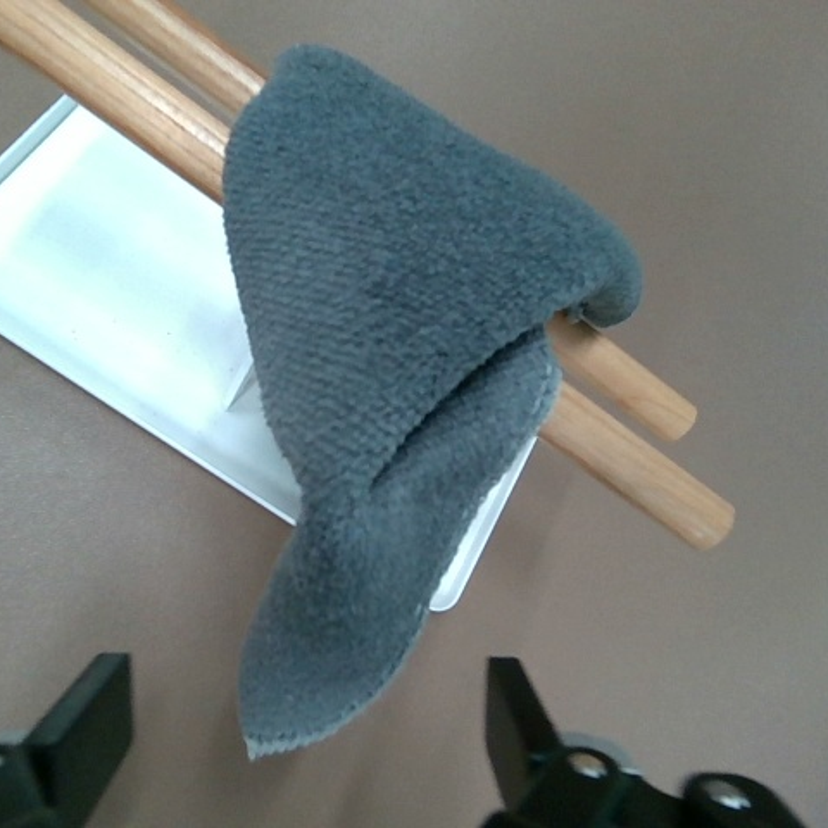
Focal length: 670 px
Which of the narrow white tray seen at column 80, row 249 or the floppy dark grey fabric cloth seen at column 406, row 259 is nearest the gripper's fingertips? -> the floppy dark grey fabric cloth
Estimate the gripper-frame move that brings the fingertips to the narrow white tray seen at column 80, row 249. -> left 9.4 cm / up 12.0 cm / forward 10.2 cm
